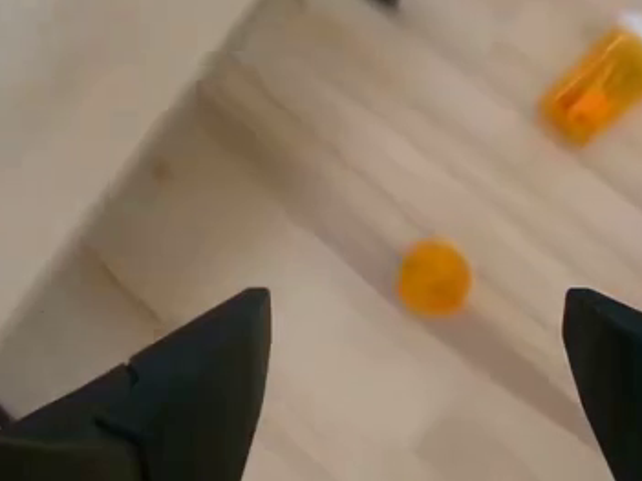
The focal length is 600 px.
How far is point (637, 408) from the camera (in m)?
0.082
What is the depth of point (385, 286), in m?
0.384
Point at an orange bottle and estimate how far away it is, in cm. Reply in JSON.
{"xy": [432, 277], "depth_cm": 31.3}
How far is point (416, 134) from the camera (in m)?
0.384
